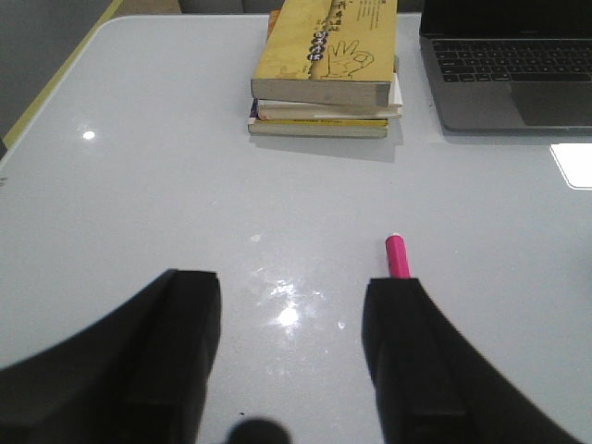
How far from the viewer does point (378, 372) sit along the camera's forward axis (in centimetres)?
9.8

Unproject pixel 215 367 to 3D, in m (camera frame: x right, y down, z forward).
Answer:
(-0.059, 0.120, 0.328)

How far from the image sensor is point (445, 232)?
40.8 centimetres

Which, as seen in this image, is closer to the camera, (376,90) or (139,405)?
(139,405)

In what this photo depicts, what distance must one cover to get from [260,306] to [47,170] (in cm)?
28.8

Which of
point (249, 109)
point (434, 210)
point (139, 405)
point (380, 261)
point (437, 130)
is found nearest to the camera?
point (139, 405)

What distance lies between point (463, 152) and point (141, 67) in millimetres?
435

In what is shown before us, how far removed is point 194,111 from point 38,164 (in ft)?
0.585

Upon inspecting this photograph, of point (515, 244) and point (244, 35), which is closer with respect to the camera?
point (515, 244)

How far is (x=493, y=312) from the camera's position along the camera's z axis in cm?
35.3

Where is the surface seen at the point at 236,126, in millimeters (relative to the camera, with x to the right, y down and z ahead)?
(-70, -87, 526)

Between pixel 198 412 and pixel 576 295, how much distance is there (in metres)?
0.362

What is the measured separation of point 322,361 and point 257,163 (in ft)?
0.741

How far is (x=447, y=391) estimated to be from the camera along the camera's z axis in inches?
3.06

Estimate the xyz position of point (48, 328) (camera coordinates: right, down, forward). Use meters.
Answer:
(-0.192, 0.099, 0.355)

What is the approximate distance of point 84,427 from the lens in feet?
0.221

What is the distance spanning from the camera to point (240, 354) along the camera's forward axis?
1.097 feet

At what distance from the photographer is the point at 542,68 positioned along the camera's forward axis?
1.869 ft

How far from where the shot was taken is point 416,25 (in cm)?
67.9

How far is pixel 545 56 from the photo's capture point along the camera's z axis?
1.931ft

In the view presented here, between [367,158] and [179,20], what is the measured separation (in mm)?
421

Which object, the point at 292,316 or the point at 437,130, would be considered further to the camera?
the point at 437,130

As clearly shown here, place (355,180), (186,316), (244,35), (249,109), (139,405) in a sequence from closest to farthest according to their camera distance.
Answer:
(139,405), (186,316), (355,180), (249,109), (244,35)
